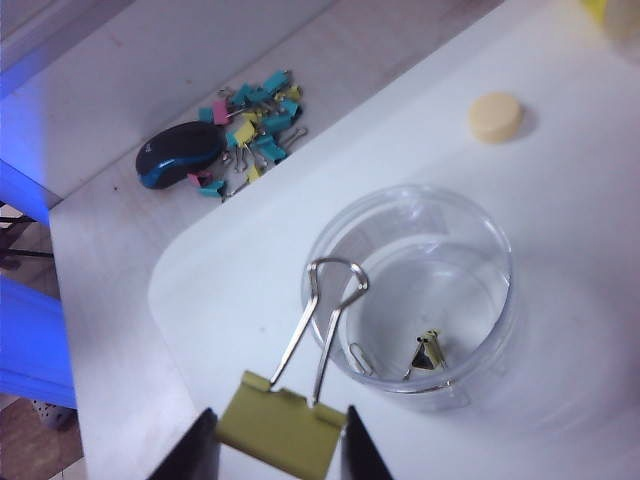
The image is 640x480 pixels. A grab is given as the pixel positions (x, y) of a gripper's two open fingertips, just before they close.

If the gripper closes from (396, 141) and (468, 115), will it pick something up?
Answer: No

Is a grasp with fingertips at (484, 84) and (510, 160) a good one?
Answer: Yes

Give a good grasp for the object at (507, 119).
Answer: [[452, 128], [540, 112]]

